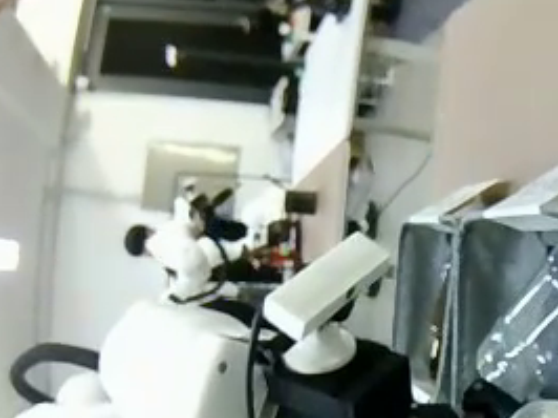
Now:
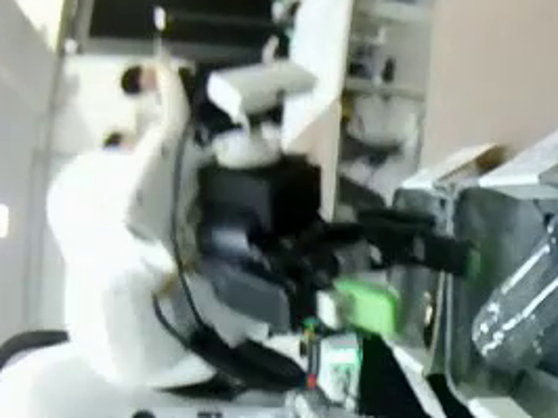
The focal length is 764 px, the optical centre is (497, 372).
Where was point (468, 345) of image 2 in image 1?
[473, 374]
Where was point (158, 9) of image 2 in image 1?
[169, 46]
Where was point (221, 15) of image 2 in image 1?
[231, 53]
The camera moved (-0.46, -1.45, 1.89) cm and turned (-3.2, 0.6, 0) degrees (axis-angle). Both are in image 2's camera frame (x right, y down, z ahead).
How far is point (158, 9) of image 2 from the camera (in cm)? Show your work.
In image 1: (169, 46)
Lens distortion: too large to triangulate
Depth by eye ≈ 435.5 cm
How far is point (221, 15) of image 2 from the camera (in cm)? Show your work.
In image 1: (231, 53)
Lens distortion: too large to triangulate
Depth by eye ≈ 455.5 cm
